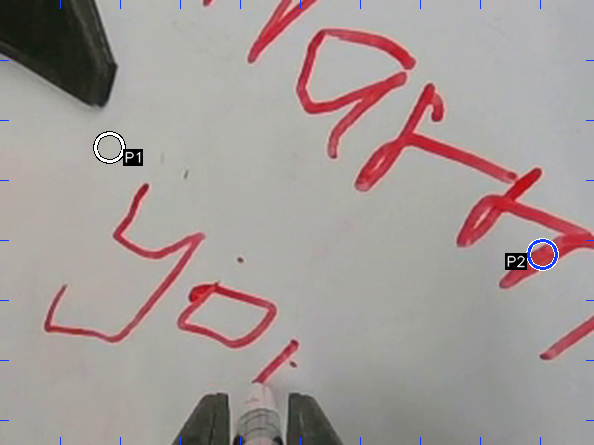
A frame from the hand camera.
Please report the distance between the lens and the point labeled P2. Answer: Approx. 6.1 inches.
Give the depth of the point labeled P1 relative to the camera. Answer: Approx. 8.3 inches.
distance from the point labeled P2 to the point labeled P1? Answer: Approx. 4.7 inches.
